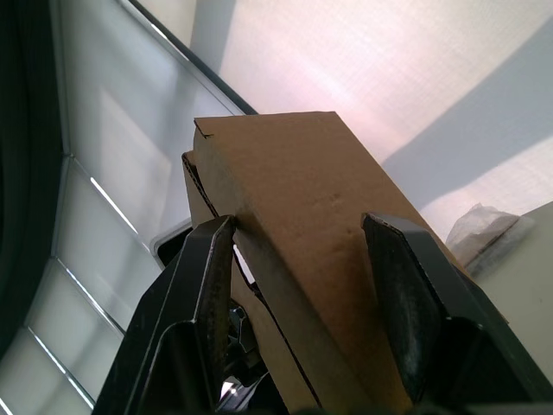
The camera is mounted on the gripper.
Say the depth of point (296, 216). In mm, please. 97mm
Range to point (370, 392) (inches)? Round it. 3in
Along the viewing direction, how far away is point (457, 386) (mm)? 62mm
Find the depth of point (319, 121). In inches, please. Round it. 5in
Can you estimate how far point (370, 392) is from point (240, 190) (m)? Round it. 0.06m
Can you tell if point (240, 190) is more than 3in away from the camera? yes
